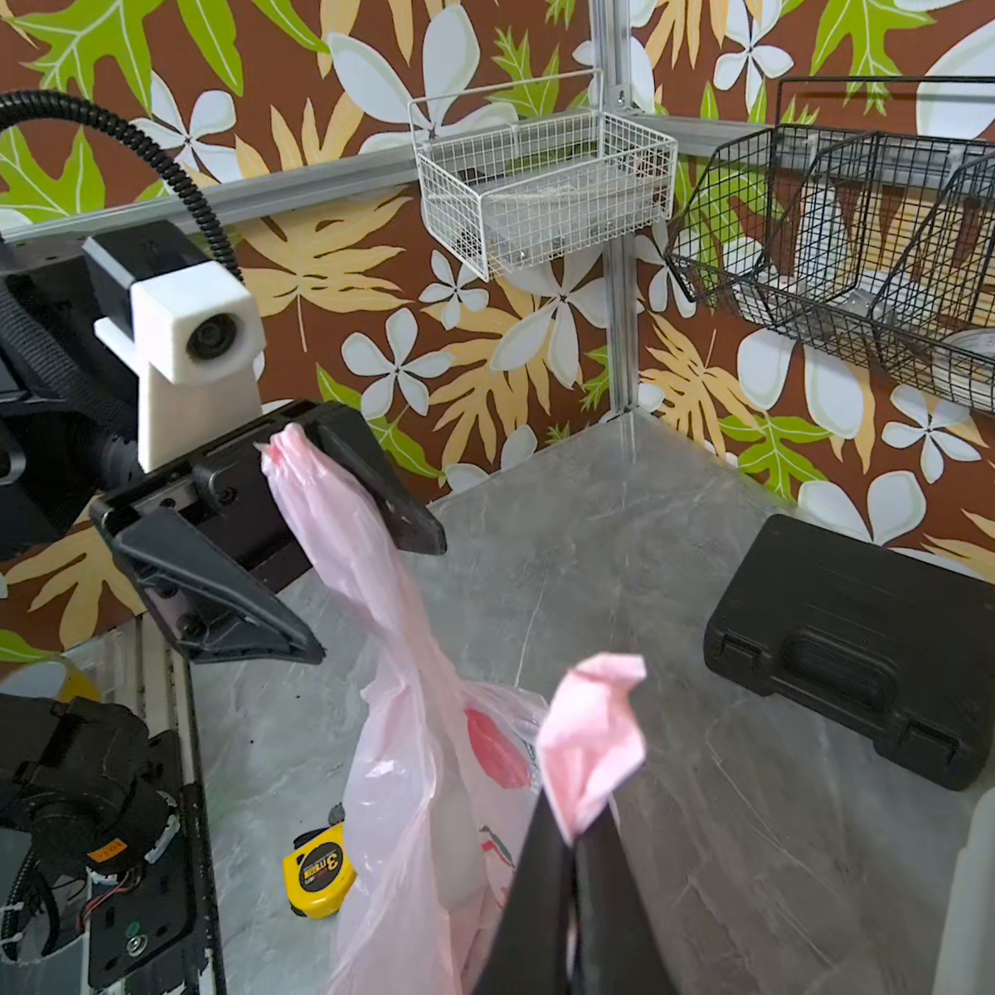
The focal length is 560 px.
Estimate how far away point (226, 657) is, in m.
0.229
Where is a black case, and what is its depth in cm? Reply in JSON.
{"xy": [843, 627], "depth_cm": 51.5}
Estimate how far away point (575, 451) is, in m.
0.888
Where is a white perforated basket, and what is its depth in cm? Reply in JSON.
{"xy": [550, 171], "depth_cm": 71.0}
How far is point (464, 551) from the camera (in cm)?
74.3
